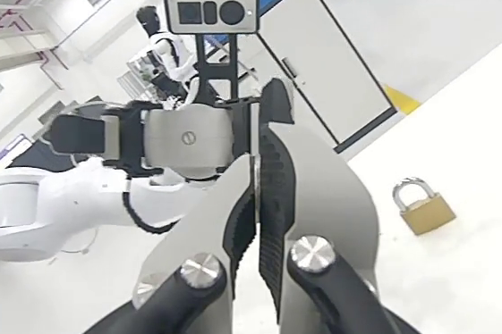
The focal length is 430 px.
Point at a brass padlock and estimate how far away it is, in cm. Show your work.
Pixel: (423, 215)
Edge pixels: (402, 216), (438, 193)
Size in the image = √((438 − 402)² + (216 − 193)²) = 43 px
Actual size ≈ 4.1 cm
Depth = focal length × actual size / size in the image = 430 × 4.1 / 43 = 41.0 cm
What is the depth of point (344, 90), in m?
2.02
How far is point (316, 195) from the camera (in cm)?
9.6
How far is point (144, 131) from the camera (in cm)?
27.5
